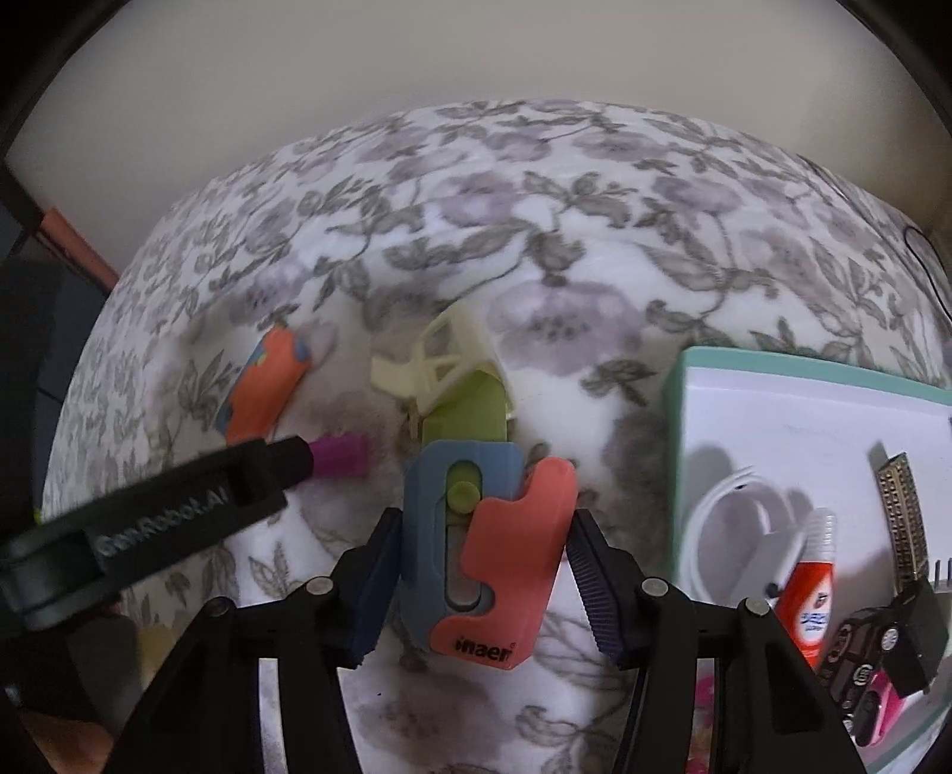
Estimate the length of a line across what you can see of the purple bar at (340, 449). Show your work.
Actual size ≈ 2.0 cm
Edge pixels: (339, 434), (343, 477)
Apparent size = √((343 − 339)² + (477 − 434)²) = 43 px
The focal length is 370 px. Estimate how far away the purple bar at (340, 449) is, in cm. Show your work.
Distance from the camera = focal length × actual size ÷ apparent size = 370 × 2.0 ÷ 43 = 17.2 cm
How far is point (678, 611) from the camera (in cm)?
6.2
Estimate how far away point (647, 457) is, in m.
0.143
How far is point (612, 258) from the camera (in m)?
0.176
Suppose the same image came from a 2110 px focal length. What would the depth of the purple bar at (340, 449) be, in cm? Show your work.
Distance from the camera = focal length × actual size ÷ apparent size = 2110 × 2.0 ÷ 43 = 98.1 cm
